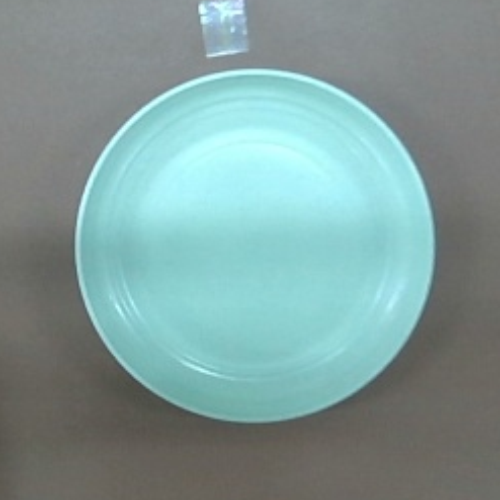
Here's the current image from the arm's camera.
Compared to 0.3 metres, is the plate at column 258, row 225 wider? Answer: no
